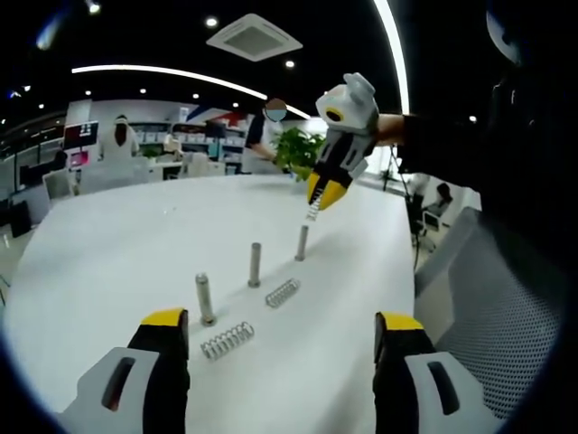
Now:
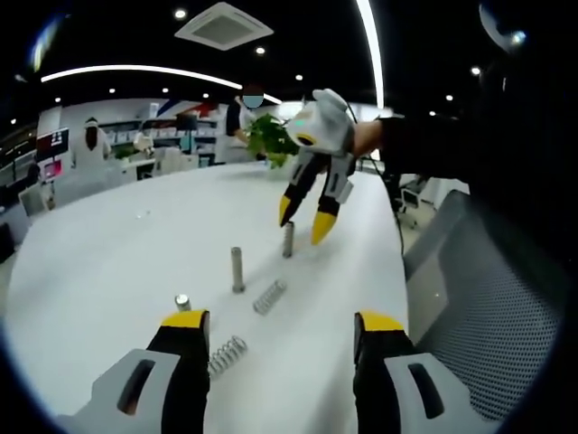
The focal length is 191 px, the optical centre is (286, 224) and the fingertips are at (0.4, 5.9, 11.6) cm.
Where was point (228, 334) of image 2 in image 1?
[238, 320]
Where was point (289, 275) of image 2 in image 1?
[302, 276]
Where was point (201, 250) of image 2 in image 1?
[222, 248]
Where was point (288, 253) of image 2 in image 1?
[301, 257]
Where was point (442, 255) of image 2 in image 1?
[453, 270]
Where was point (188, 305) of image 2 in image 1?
[206, 285]
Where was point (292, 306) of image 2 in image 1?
[303, 304]
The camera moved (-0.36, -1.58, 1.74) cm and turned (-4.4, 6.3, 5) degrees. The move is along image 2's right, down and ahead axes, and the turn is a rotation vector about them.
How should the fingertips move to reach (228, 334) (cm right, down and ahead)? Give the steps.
Match in image 1: (238, 320)
Lens distortion: too large to triangulate
Depth ≈ 15.8 cm
Right of the camera ≈ -5.7 cm
Down from the camera ≈ 10.7 cm
From the fingertips = (right, down, depth) - fingertips = (-5.7, 10.7, 15.8) - (0.4, 5.9, 11.6) = (-6.1, 4.8, 4.2) cm
Between the fingers? no
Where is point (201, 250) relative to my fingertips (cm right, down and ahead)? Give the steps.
Match in image 1: (222, 248)
Lens distortion: too large to triangulate
Depth ≈ 29.0 cm
Right of the camera ≈ -13.8 cm
Down from the camera ≈ 4.4 cm
From the fingertips = (right, down, depth) - fingertips = (-13.8, 4.4, 29.0) - (0.4, 5.9, 11.6) = (-14.2, -1.5, 17.4) cm
Between the fingers? no
